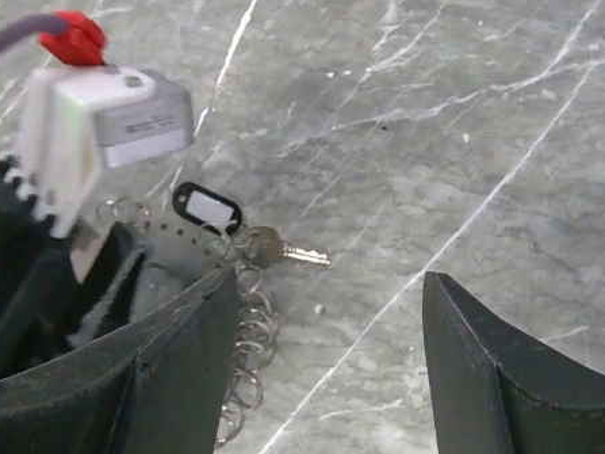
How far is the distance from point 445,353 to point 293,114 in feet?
0.91

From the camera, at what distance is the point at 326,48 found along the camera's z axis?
14.60 inches

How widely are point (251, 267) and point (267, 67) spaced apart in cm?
12.9

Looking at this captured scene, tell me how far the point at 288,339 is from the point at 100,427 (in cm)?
26.9

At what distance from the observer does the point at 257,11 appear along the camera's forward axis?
1.274ft

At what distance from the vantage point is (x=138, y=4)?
411 mm

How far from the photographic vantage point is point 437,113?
345 millimetres

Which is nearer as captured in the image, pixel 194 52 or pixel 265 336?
pixel 265 336

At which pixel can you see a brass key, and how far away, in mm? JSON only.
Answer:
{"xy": [280, 248], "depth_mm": 349}

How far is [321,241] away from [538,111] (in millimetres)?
148

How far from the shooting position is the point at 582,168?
0.32 metres

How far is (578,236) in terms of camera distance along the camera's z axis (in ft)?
1.02

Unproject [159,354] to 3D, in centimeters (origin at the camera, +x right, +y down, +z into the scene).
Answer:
(-2.2, 2.0, 9.3)

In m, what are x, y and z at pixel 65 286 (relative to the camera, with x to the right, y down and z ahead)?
(-0.093, 0.023, 0.241)

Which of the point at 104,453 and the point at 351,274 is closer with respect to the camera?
the point at 104,453

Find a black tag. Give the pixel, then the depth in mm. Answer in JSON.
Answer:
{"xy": [207, 206], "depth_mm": 365}

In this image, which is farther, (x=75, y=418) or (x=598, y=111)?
(x=598, y=111)

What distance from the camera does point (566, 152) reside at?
12.67 inches

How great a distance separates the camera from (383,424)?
31.5 centimetres
